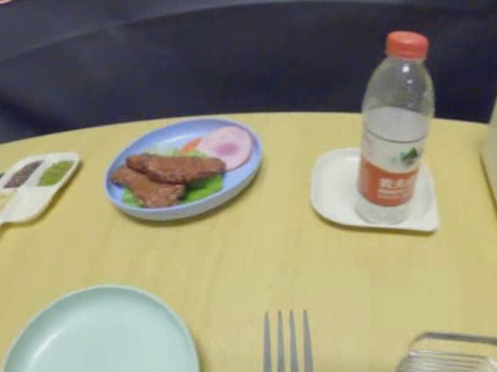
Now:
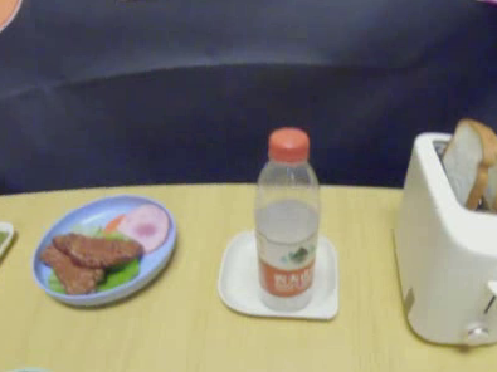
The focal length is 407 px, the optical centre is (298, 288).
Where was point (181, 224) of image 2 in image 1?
[266, 143]
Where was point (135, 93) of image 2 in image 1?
[208, 28]
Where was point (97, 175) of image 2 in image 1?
[165, 111]
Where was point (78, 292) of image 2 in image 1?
[158, 205]
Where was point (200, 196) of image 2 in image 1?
[282, 121]
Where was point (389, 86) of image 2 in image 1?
[464, 26]
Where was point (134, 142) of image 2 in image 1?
[205, 76]
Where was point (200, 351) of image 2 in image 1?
[296, 262]
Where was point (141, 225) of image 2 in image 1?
[222, 145]
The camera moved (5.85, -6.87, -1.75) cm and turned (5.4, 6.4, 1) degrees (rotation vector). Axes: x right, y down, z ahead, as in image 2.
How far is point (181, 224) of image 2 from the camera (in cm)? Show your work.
In image 1: (266, 143)
Lens distortion: too large to triangulate
Depth ≈ 57.5 cm
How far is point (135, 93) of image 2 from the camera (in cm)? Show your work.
In image 1: (208, 28)
Lens distortion: too large to triangulate
Depth ≈ 58.6 cm
